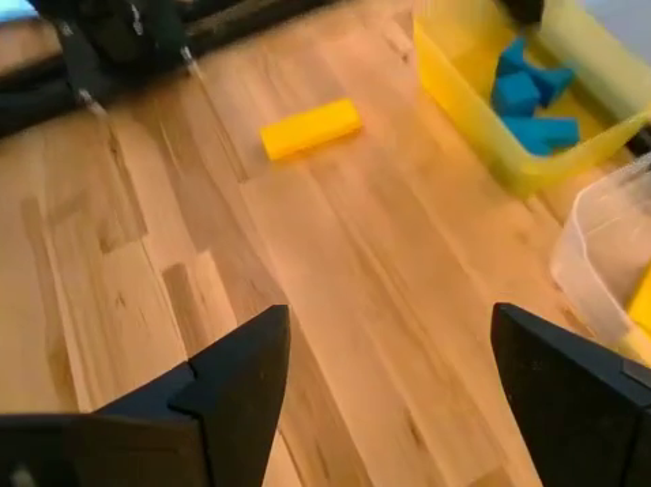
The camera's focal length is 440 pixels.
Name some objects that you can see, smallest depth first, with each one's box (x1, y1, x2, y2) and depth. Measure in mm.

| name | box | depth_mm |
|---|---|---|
| blue block | [503, 117, 580, 156] | 382 |
| blue block | [492, 72, 541, 116] | 388 |
| blue block | [496, 37, 575, 107] | 389 |
| yellow block | [261, 99, 362, 161] | 412 |

